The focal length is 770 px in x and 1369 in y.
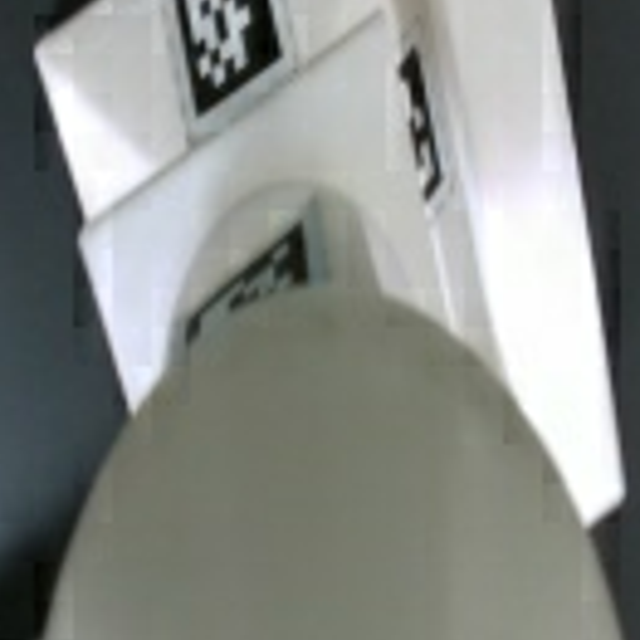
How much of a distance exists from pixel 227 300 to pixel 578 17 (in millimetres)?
119

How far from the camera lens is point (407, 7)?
175mm

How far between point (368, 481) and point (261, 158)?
0.064m

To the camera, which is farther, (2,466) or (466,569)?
(2,466)

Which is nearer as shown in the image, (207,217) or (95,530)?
(95,530)

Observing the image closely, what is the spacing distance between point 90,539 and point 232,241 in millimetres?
55

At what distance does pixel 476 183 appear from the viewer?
6.71 inches

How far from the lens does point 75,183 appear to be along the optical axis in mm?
180

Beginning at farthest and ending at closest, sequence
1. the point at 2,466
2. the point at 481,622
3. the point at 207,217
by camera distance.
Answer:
the point at 2,466, the point at 207,217, the point at 481,622

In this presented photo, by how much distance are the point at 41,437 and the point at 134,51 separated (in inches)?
2.73

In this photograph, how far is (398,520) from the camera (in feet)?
0.228

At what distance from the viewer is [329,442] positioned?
71 millimetres

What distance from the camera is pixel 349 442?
71 millimetres

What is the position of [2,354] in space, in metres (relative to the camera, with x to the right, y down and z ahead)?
(-0.082, 0.005, 0.197)

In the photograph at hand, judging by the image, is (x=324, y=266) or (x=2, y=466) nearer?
(x=324, y=266)

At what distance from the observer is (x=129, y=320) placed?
5.20 inches

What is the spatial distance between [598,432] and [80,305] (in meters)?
0.129

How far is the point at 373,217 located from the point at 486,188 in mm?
46

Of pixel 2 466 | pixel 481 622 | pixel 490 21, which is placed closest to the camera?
pixel 481 622

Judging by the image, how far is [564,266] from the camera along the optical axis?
0.175m

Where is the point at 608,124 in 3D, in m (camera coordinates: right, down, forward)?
(0.074, -0.028, 0.203)

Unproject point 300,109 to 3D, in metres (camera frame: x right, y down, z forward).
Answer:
(-0.003, -0.020, 0.128)

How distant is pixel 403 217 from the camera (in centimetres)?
13.2
